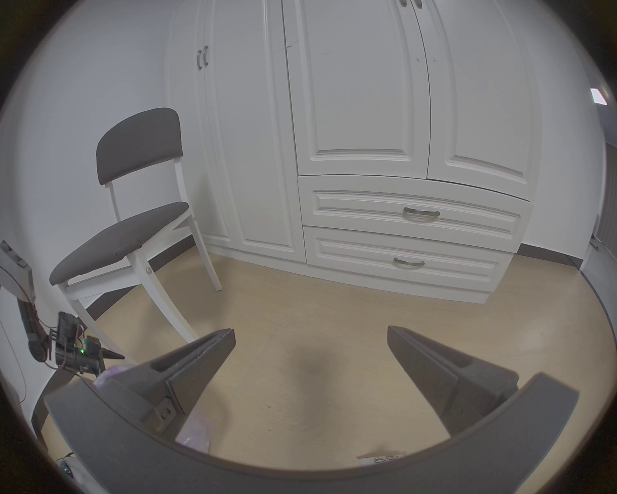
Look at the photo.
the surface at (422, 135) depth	33.9 cm.
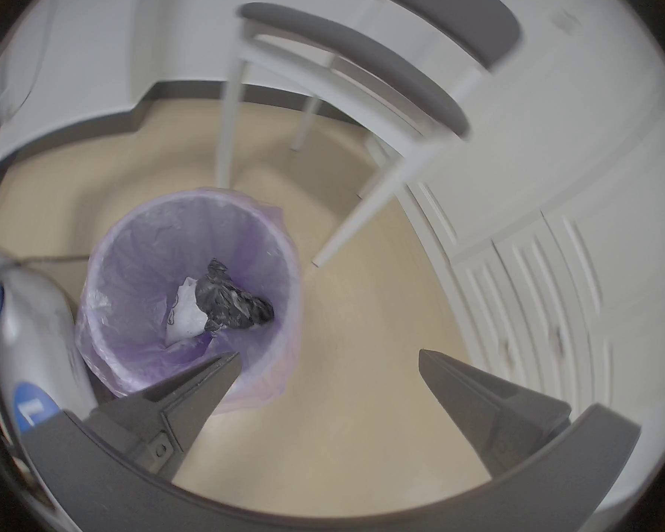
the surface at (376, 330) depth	51.3 cm.
